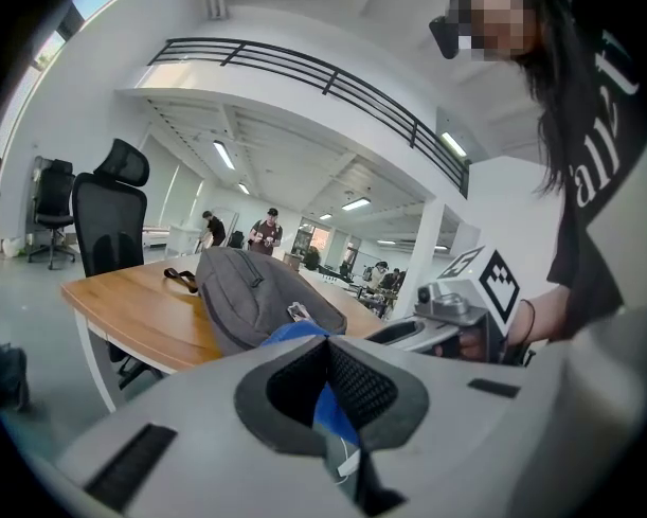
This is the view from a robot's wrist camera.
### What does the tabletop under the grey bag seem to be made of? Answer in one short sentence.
It seems to be made of wood or a wood-look laminate.

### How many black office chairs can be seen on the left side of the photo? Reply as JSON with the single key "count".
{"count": 2}

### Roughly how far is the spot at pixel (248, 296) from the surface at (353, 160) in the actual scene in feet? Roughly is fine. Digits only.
9

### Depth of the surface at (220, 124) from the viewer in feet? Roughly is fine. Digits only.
7

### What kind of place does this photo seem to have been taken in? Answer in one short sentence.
It seems to be a bright, open indoor office or workshop with a railed upper level.

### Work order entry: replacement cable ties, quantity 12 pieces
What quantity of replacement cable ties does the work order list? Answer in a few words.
12 pieces

